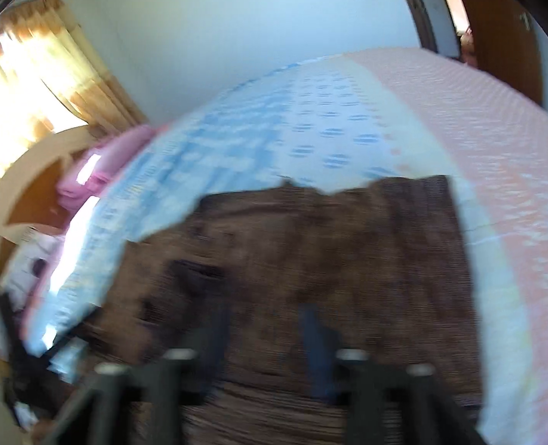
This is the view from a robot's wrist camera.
Input: Is pixel (382, 245) or pixel (97, 163) the nearer one?
Output: Pixel (382, 245)
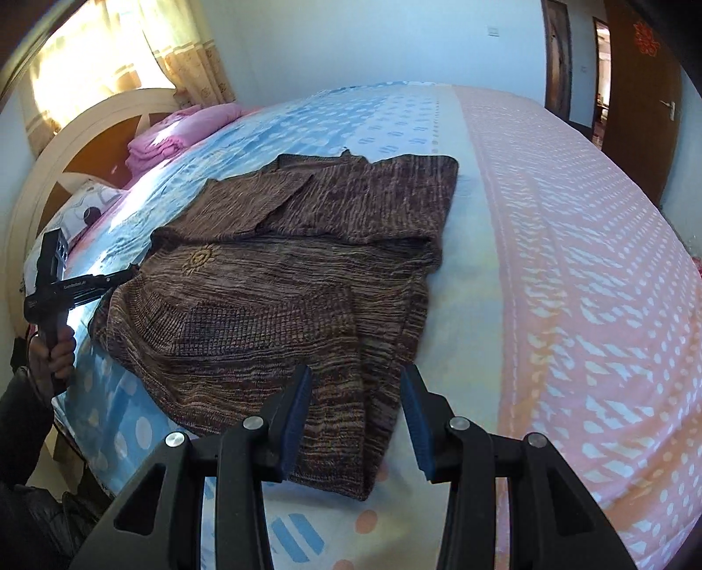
Input: Is pixel (388, 397) or pixel (569, 242) the nearer one?
Output: Pixel (388, 397)
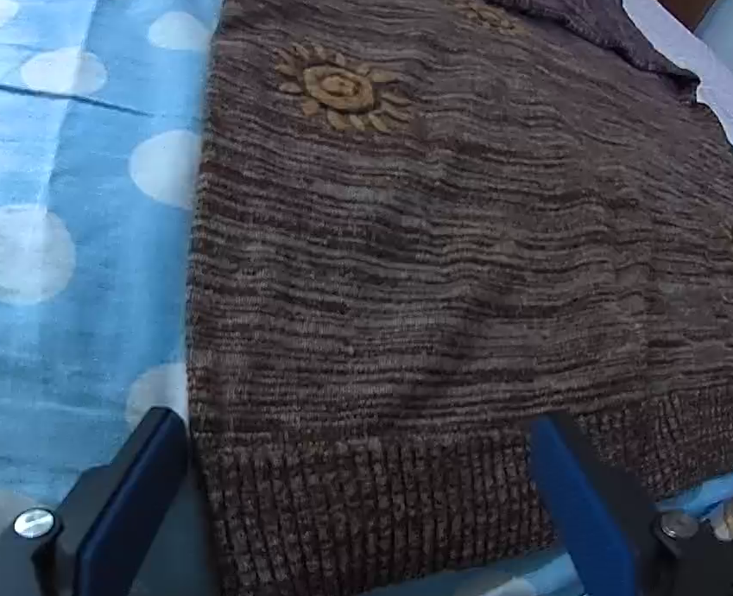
Input: Is pixel (300, 244) or pixel (216, 2) the nearer one?
Output: Pixel (300, 244)
